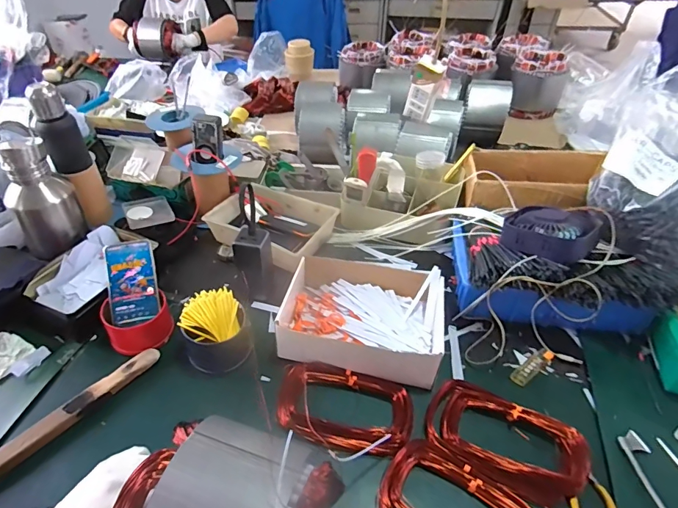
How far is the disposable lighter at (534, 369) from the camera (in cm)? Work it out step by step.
Edge pixels: (513, 382), (550, 350)
Actual size across the view ≈ 7.4 cm
Apparent size = √((550 - 513)² + (382 - 350)²) = 49 px
Focal length ≈ 410 px
Distance from the camera = focal length · actual size / apparent size = 410 · 7.4 / 49 = 61.9 cm
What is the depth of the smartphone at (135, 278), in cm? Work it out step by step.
Edge pixels: (127, 242), (137, 324)
Actual size across the view ≈ 13.8 cm
Apparent size = √((137 - 127)² + (324 - 242)²) = 83 px
Distance from the camera = focal length · actual size / apparent size = 410 · 13.8 / 83 = 68.2 cm
